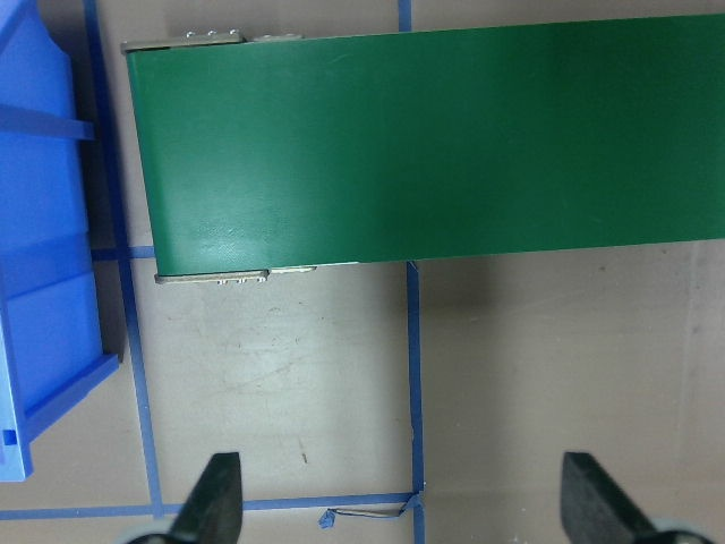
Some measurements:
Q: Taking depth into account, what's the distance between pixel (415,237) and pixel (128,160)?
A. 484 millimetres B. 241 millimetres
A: B. 241 millimetres
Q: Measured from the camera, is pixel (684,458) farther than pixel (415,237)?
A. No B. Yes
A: B. Yes
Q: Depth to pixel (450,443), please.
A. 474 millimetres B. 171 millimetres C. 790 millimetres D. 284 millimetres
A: A. 474 millimetres
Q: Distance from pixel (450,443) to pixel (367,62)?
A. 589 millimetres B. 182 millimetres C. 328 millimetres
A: C. 328 millimetres
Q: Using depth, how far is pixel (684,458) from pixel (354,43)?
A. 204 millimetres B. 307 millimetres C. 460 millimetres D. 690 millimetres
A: C. 460 millimetres
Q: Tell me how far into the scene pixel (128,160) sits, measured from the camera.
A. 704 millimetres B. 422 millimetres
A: B. 422 millimetres
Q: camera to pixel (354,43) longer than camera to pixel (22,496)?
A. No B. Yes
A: A. No
